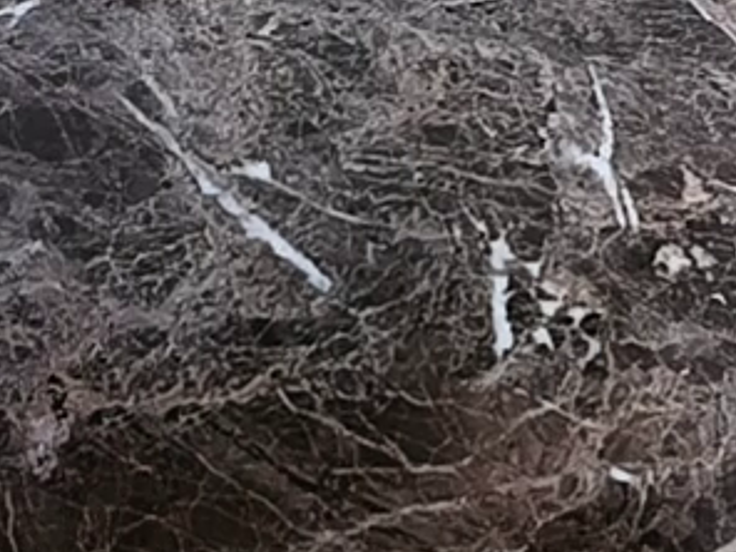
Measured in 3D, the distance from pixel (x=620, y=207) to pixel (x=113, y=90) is 17.3 centimetres.
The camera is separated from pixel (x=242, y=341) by 22.8 centimetres.
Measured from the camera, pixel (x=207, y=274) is 23.3 centimetres away.
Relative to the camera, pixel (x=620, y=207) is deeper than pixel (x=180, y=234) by 5.0 centimetres.
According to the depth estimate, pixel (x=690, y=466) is 25.1 centimetres from the camera.
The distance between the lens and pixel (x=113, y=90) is 24.8 centimetres.
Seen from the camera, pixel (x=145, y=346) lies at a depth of 22.0 centimetres.
